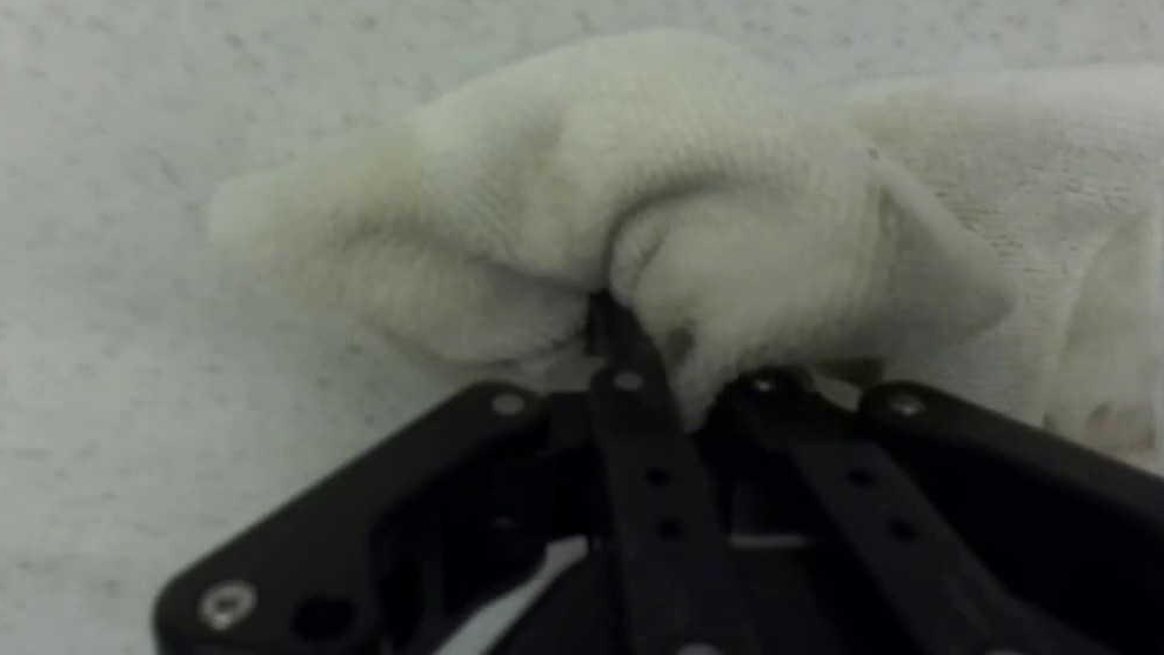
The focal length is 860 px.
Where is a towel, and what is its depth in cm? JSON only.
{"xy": [897, 224], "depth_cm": 13.4}
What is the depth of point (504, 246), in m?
0.148
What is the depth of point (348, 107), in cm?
16.2
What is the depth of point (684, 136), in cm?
13.5
